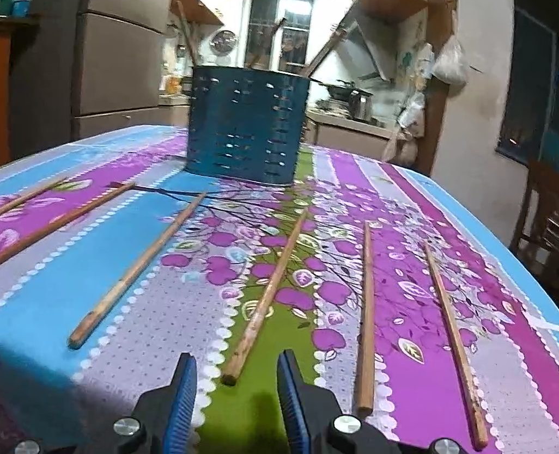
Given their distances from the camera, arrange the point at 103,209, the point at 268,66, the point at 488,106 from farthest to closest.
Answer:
the point at 268,66 > the point at 488,106 > the point at 103,209

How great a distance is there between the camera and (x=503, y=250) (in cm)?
38.8

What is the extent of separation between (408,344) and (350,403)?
0.06 meters

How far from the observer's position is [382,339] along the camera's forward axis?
174 mm

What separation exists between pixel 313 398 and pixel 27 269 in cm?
19.6

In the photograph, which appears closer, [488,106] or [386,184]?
[386,184]

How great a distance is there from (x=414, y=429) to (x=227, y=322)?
0.11 meters

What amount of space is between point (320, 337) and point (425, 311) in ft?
0.30

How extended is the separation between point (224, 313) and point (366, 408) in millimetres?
88

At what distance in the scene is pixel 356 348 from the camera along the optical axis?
0.539 feet

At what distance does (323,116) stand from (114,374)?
178.3cm

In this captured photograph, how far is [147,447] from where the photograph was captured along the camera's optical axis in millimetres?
62

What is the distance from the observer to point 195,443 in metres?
0.10

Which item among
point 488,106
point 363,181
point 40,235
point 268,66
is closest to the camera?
point 40,235

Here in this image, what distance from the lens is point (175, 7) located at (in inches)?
92.39

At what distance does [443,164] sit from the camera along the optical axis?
1511 mm

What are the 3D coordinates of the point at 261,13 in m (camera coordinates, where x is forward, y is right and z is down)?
(3.192, -0.110, -2.416)

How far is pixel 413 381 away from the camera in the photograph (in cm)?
14.6

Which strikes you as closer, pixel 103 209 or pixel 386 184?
pixel 103 209

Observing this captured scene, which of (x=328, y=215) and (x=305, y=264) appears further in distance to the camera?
(x=328, y=215)

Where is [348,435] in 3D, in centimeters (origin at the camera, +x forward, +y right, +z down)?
(6.7, 1.8, 4.8)

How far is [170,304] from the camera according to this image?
170 mm

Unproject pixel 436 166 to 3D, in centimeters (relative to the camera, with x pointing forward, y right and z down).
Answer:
(151.4, 77.7, -32.0)
